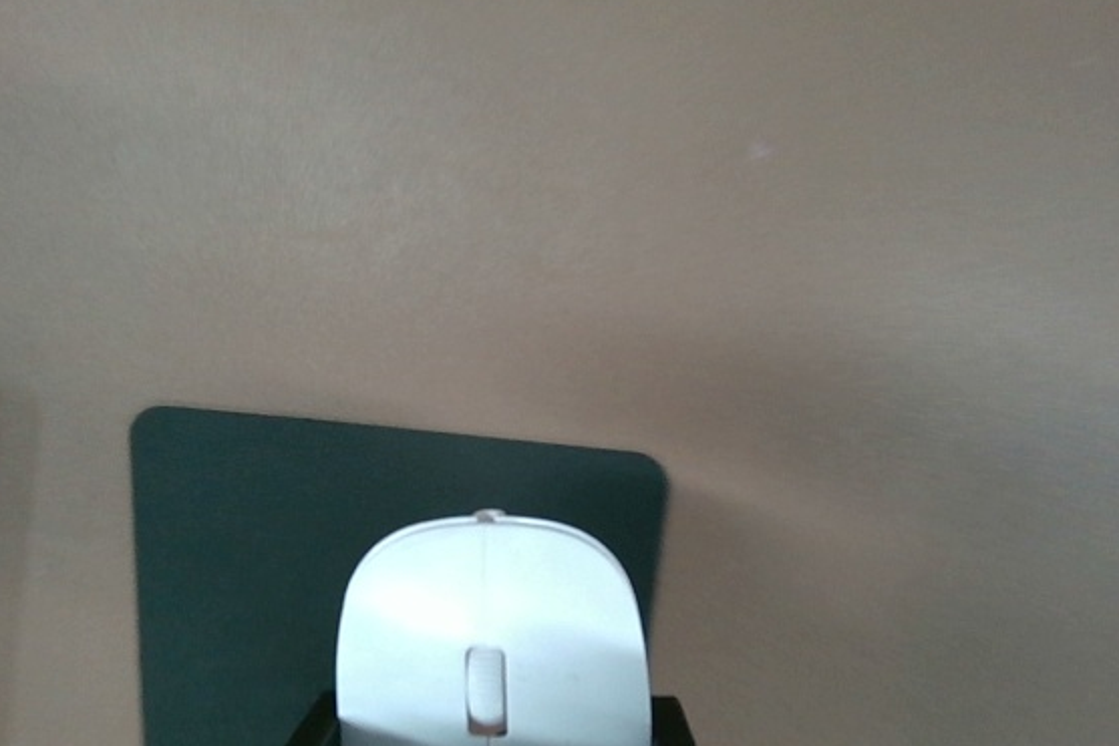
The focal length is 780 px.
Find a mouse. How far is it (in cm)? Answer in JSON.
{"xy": [494, 662], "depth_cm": 13.5}
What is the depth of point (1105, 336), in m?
0.213
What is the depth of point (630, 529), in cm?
23.2
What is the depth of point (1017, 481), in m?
0.224
